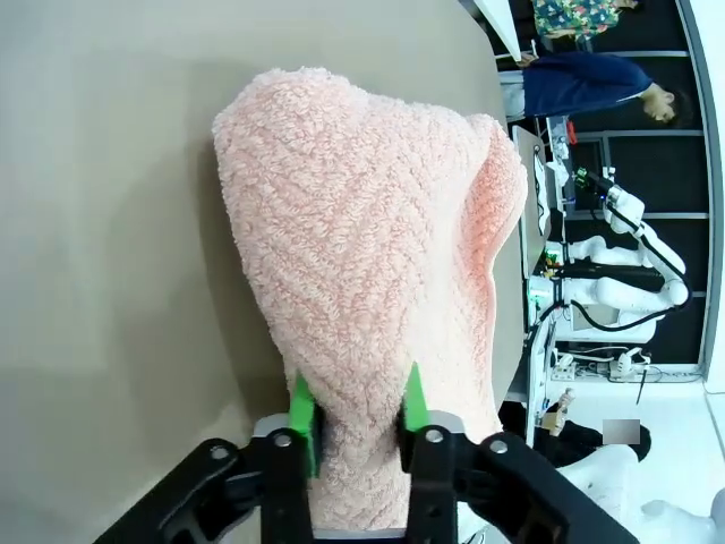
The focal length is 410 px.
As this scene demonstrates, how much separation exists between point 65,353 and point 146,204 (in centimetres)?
5.5

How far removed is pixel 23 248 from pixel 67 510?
0.261 feet

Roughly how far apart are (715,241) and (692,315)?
0.866 meters

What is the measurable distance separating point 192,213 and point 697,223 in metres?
4.782

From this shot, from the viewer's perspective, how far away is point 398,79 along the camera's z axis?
0.940 feet

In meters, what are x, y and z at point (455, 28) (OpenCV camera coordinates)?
(0.117, -0.310, 0.437)

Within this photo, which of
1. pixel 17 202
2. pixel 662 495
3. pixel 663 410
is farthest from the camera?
pixel 663 410

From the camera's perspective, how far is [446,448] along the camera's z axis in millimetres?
102

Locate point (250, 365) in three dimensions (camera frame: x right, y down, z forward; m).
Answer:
(-0.046, 0.036, 0.163)

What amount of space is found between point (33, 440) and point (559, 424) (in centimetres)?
199.8

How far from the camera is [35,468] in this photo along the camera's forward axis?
0.269ft

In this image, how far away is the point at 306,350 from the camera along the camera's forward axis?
0.126 metres

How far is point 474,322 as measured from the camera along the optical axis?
21.9cm

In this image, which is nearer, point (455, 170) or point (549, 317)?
point (455, 170)

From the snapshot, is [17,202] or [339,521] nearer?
[17,202]

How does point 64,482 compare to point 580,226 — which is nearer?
point 64,482

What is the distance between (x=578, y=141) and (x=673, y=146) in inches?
41.84

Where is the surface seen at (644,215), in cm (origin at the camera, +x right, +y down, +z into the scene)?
(294.3, -65.6, 355.4)

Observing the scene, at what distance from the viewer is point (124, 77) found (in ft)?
0.356

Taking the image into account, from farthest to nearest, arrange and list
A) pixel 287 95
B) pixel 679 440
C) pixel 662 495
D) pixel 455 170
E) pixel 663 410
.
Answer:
1. pixel 663 410
2. pixel 679 440
3. pixel 662 495
4. pixel 455 170
5. pixel 287 95

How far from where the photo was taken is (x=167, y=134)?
126 mm

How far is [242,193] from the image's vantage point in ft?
0.399

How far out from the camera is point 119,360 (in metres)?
0.112
